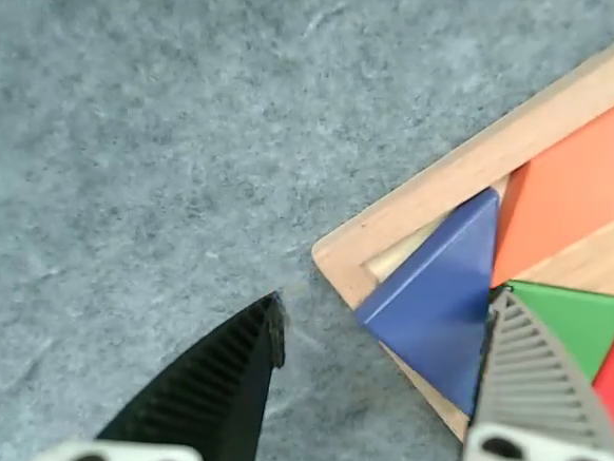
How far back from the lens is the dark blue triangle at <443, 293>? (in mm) From the lens, the dark blue triangle at <443, 293> is about 122 mm away.
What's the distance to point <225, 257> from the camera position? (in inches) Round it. Point <225, 257> lies at roughly 5 in from the camera.
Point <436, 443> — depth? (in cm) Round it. Point <436, 443> appears at a camera distance of 16 cm.
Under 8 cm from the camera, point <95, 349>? nope
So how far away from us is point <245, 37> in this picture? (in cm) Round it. Point <245, 37> is at a depth of 11 cm.
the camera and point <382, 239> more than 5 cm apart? yep
